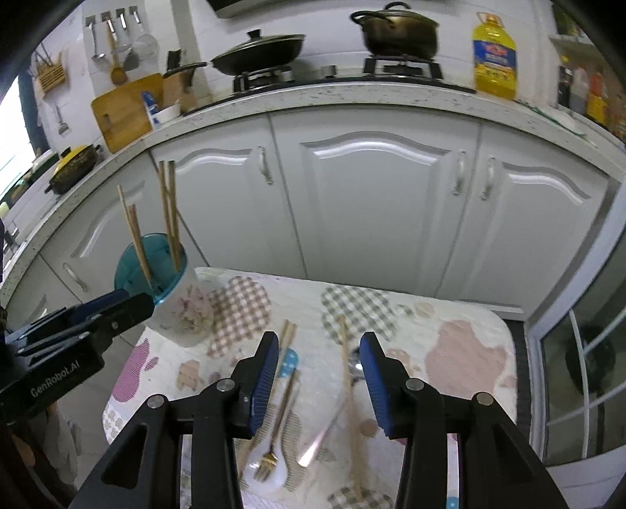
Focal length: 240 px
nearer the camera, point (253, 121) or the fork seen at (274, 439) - The fork seen at (274, 439).
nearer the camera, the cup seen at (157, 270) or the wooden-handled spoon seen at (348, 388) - The wooden-handled spoon.
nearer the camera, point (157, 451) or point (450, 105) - Point (157, 451).
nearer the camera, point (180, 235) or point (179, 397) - Point (179, 397).
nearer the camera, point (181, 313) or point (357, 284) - Point (181, 313).
